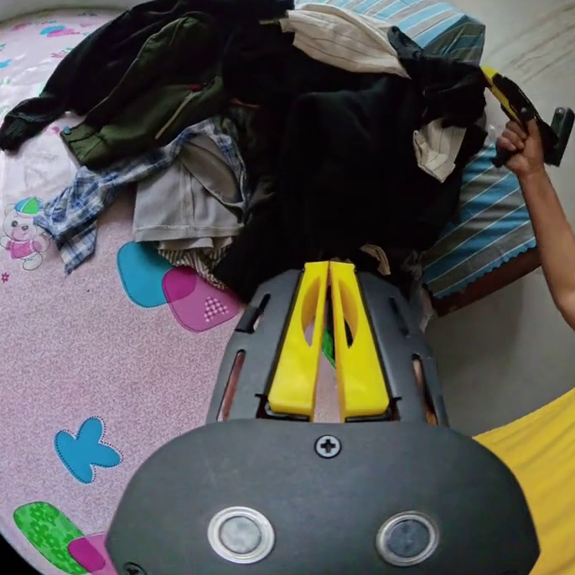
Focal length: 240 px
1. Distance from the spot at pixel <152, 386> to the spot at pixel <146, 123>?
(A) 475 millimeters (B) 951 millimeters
A
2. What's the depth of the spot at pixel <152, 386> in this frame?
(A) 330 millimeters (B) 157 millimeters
A
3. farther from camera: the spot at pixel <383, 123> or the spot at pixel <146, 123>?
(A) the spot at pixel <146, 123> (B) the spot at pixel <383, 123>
B
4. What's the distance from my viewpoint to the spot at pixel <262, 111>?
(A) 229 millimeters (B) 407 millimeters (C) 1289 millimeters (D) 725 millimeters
B
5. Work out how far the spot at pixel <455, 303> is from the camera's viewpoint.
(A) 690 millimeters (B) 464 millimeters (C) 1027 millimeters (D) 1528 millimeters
C
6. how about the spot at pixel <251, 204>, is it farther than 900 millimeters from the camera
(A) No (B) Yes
A
